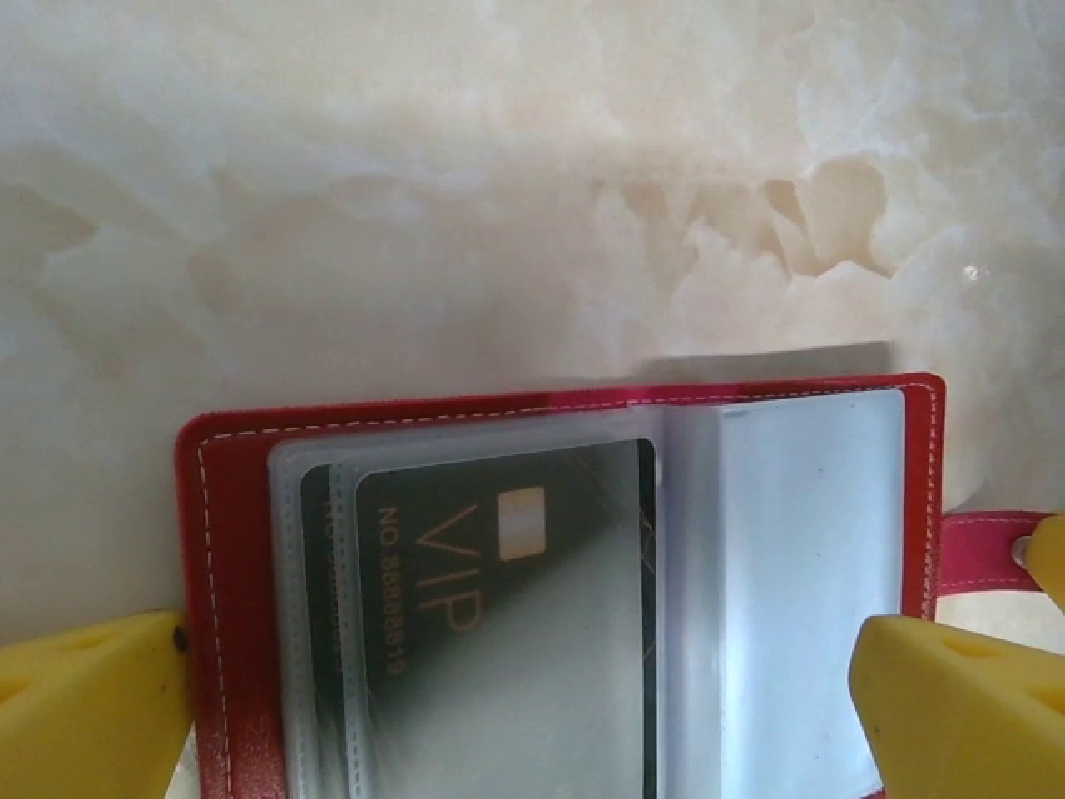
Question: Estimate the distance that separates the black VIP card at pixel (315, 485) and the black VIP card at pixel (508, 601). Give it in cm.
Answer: Approximately 3.5 cm

